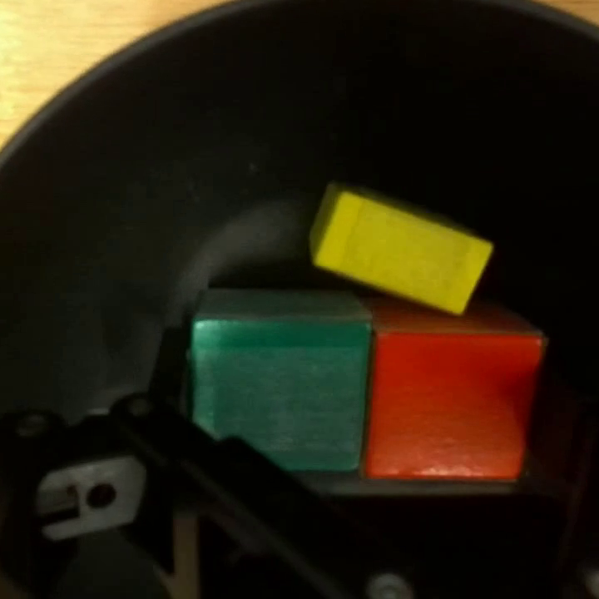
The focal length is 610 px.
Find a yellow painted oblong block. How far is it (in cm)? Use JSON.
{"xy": [405, 253], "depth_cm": 13.5}
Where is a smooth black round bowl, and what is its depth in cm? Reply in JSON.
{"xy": [73, 217], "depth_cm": 13.6}
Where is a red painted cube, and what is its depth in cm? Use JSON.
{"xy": [448, 403], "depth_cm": 14.1}
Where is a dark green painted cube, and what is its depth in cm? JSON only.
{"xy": [281, 394], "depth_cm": 14.3}
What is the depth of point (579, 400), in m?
0.128
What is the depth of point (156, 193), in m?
0.147
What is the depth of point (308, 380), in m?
0.142
